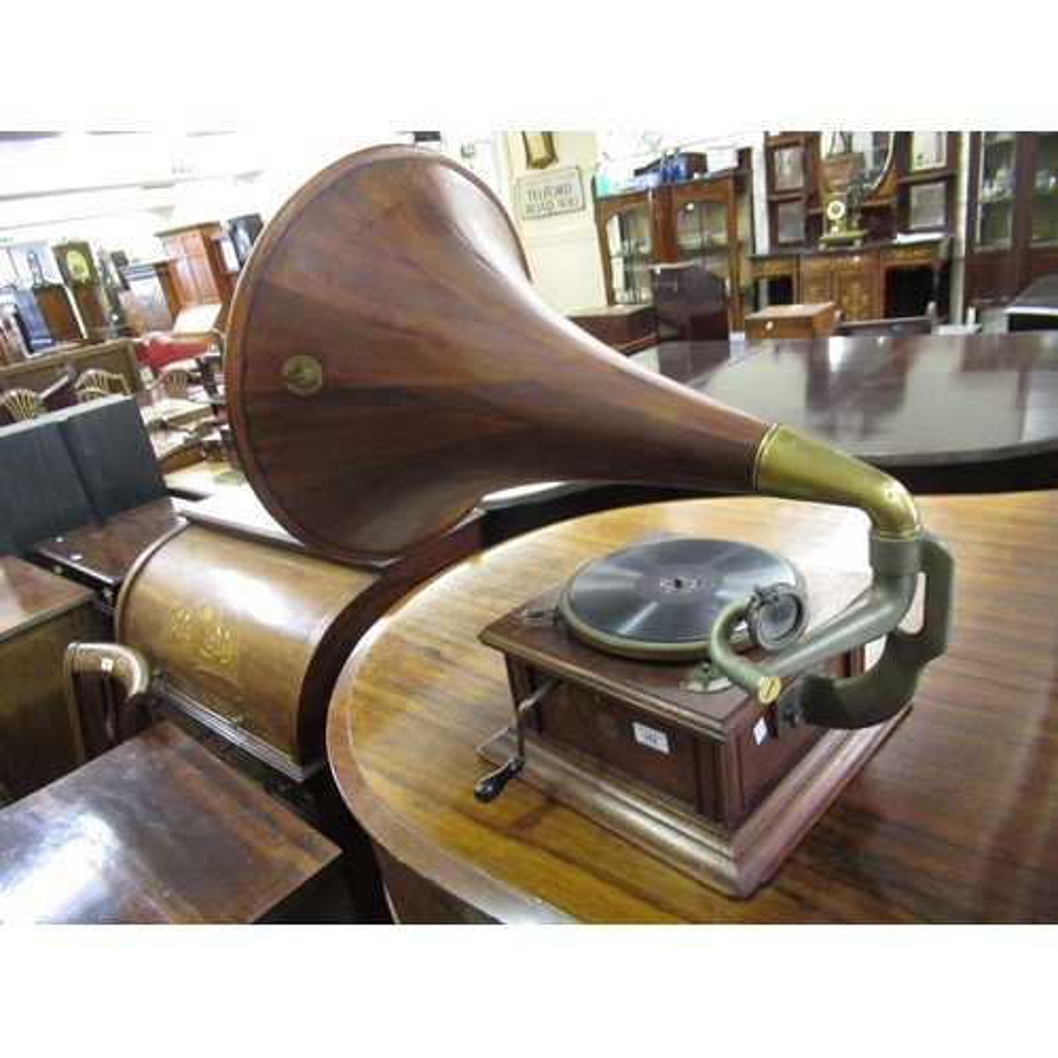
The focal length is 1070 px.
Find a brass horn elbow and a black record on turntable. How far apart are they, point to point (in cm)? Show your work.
Brass horn elbow: pixel (832, 481), depth ≈ 93.6 cm
Black record on turntable: pixel (667, 595), depth ≈ 116.2 cm
Offset across the image ≈ 16.2 cm
Depth offset = 116.2 - 93.6 = 22.6 cm
Total distance = sqrt(offset across the image^2 + depth offset^2) = sqrt(16.2^2 + 22.6^2) = 27.8 cm
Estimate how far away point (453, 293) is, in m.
1.026
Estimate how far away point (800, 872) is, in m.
1.054
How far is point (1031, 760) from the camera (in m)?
1.154
